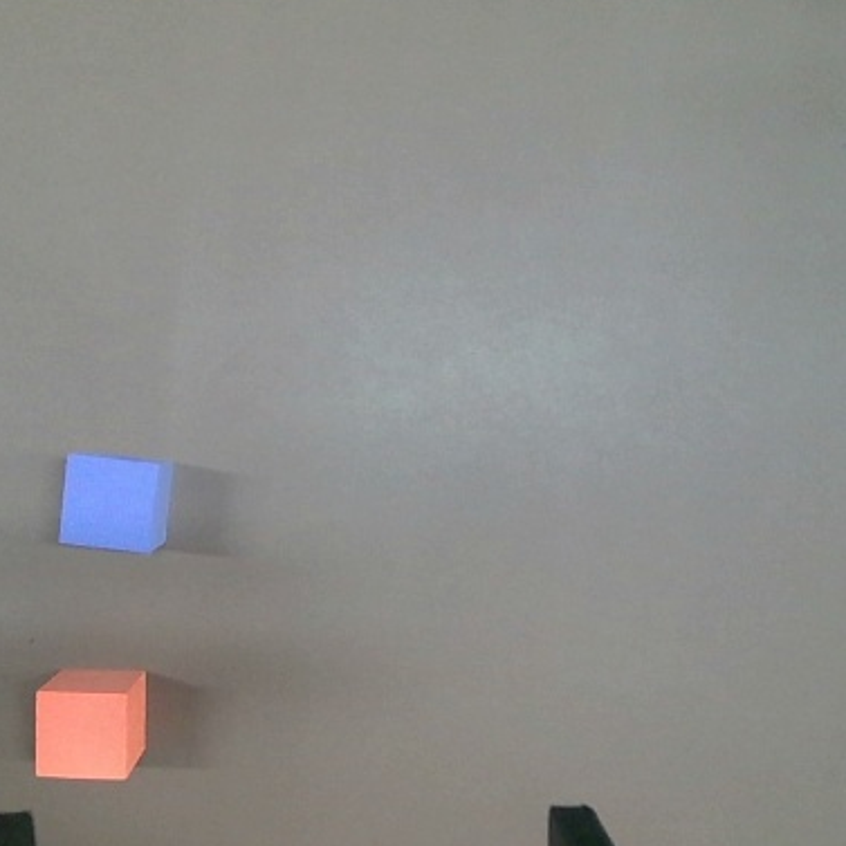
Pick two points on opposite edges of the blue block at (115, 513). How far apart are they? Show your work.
True span: about 5.9 cm
Endpoints: (112, 548), (120, 459)
Apparent span = sqrt((120 - 112)^2 + (548 - 459)^2) = 89 px
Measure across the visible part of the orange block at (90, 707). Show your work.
True span: about 7.5 cm
Endpoints: (90, 669), (90, 777)
Apparent span = 777 - 669 = 108 px
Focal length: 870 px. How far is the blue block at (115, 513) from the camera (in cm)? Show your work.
Depth = focal length * true span / apparent span = 870 * 5.9 / 89 = 57.7 cm
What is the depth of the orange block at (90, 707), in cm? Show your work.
Depth = focal length * true span / apparent span = 870 * 7.5 / 108 = 60.4 cm
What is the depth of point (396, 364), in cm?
62.1
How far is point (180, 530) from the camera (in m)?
0.631
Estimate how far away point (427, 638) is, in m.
0.641
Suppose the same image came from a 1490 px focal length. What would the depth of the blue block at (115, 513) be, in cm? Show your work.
Depth = focal length * true span / apparent span = 1490 * 5.9 / 89 = 98.8 cm
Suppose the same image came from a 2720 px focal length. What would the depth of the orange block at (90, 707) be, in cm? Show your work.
Depth = focal length * true span / apparent span = 2720 * 7.5 / 108 = 188.9 cm
